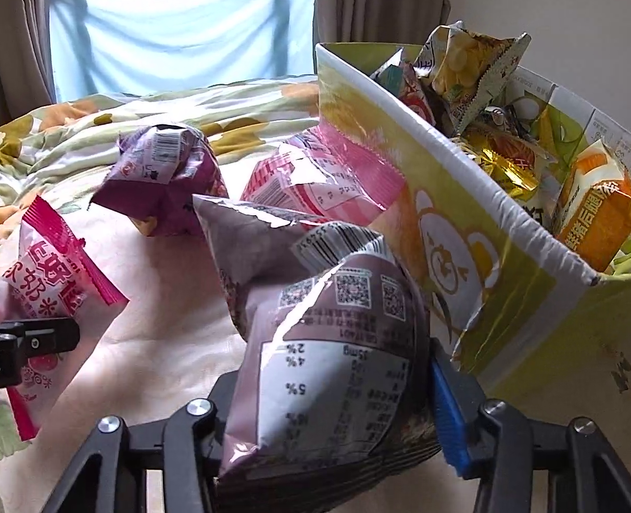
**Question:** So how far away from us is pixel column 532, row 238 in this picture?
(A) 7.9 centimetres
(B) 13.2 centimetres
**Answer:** A

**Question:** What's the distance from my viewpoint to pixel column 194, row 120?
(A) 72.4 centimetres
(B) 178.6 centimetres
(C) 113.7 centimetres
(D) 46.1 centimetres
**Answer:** A

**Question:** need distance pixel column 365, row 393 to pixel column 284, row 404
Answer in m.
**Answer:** 0.022 metres

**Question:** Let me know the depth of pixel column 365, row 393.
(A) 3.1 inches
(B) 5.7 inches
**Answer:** A

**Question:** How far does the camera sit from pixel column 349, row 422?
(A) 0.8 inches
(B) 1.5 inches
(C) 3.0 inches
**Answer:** C

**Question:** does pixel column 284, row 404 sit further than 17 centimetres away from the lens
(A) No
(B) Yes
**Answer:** A

